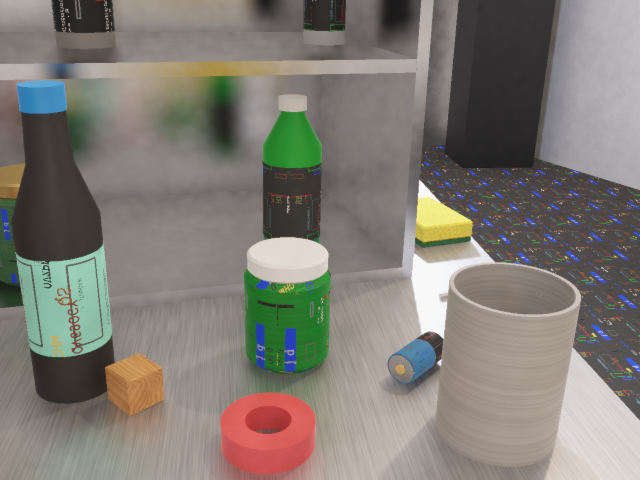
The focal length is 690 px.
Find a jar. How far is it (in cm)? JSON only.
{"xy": [287, 304], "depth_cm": 53.3}
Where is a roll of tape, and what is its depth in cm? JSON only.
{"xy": [268, 447], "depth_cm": 44.5}
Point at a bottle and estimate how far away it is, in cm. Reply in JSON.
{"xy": [60, 255], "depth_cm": 47.5}
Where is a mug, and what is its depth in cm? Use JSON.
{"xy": [505, 361], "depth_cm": 43.5}
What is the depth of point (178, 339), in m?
0.61
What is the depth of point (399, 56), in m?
0.68
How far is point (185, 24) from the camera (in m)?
0.89
